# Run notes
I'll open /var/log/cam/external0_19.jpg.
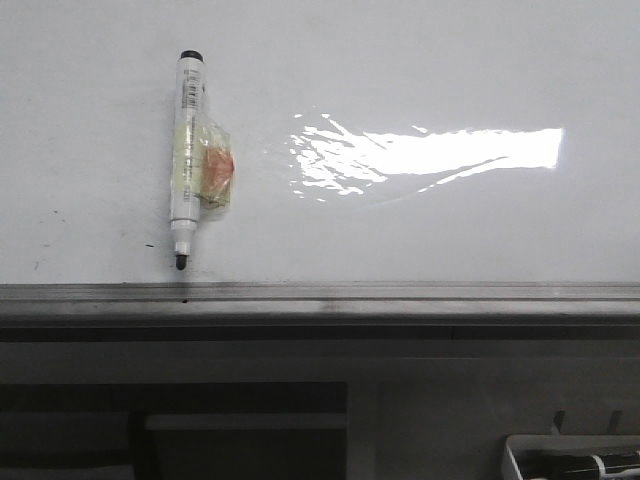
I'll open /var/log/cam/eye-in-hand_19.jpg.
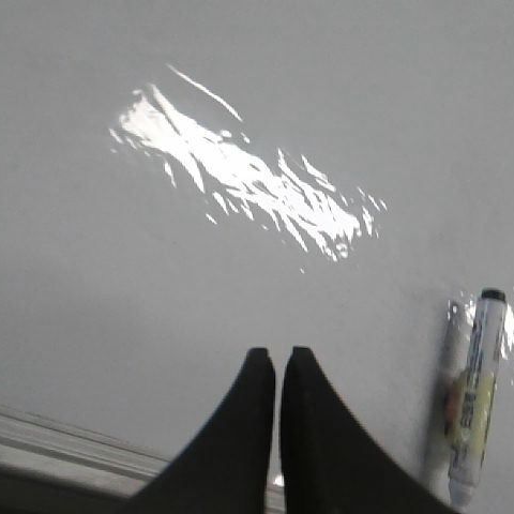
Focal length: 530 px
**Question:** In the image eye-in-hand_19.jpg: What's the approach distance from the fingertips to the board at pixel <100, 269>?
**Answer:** 9cm

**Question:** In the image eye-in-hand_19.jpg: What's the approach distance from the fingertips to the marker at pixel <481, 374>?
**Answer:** 14cm

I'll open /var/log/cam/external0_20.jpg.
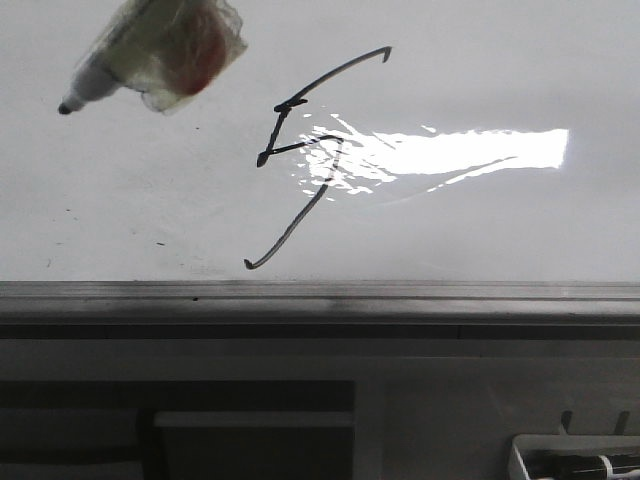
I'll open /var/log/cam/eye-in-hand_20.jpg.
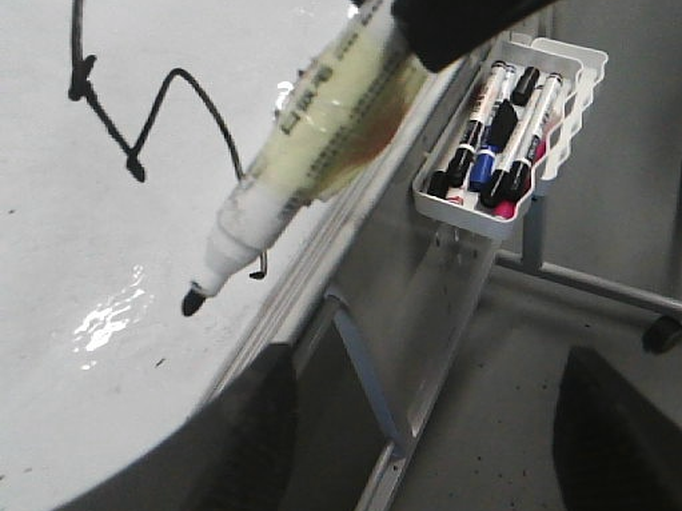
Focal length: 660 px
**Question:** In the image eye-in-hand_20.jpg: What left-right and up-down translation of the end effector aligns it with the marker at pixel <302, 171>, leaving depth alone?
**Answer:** 3cm left, 2cm up

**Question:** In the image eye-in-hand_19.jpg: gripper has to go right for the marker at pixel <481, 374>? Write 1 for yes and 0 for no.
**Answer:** 1

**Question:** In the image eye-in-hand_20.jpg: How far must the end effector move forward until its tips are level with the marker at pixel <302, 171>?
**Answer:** 6cm

